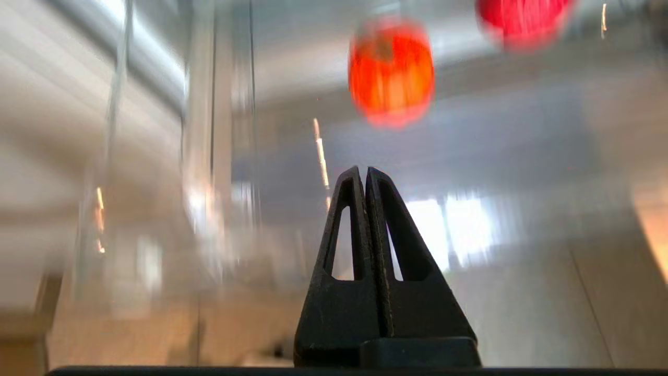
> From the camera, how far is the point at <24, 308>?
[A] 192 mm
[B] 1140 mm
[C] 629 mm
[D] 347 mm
[B]
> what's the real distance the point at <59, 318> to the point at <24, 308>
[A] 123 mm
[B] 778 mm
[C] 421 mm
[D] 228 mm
[A]
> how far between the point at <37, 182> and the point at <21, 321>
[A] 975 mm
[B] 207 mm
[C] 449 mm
[A]
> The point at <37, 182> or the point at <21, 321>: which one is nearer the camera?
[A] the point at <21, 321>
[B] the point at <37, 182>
[B]
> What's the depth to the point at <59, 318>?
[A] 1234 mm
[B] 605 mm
[A]
